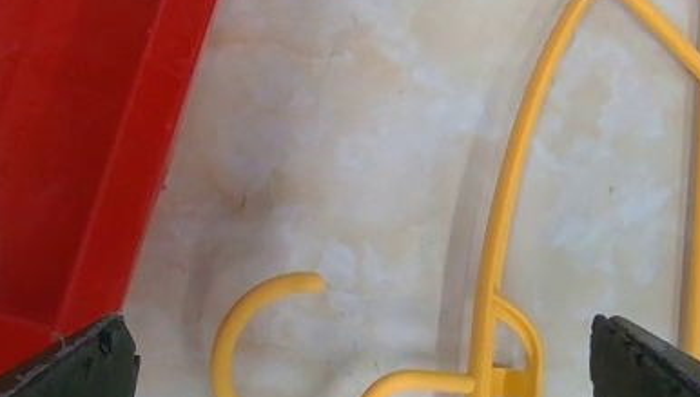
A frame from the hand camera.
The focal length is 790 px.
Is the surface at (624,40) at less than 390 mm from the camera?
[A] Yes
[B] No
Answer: [A] Yes
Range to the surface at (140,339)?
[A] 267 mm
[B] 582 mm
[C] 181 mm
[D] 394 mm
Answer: [A] 267 mm
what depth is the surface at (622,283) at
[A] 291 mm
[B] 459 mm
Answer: [A] 291 mm
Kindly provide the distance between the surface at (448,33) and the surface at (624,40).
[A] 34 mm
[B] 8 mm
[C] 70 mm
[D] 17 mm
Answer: [C] 70 mm
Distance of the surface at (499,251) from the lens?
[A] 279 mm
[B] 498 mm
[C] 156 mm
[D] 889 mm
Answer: [A] 279 mm
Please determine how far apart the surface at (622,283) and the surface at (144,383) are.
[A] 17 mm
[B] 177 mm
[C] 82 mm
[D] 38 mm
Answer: [B] 177 mm
